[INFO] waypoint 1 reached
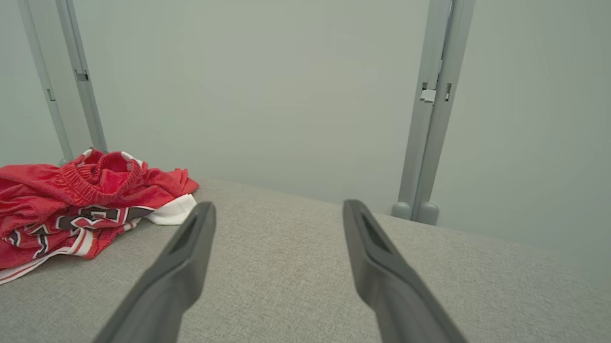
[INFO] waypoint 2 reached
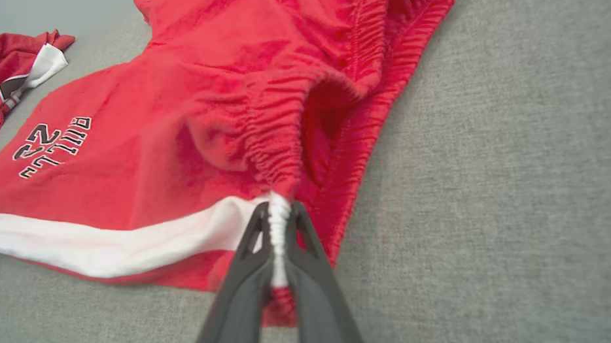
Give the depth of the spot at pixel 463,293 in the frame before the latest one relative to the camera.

Roughly 0.309 meters from the viewpoint.

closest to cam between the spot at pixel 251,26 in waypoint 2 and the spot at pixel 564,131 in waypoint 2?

The spot at pixel 564,131 in waypoint 2 is the nearer one.

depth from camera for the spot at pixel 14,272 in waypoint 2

0.192 meters, roughly.

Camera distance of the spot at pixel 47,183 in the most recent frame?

About 0.177 meters from the camera.

